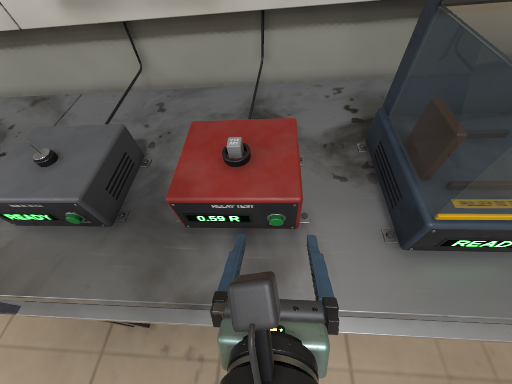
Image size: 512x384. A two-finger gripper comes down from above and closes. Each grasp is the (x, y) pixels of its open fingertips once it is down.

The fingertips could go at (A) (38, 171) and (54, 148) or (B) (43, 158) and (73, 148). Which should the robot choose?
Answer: A

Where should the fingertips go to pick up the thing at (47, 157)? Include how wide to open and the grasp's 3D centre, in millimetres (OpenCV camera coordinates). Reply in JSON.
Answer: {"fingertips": [[32, 168], [61, 150]], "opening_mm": 60, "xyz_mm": [-432, -67, 474]}

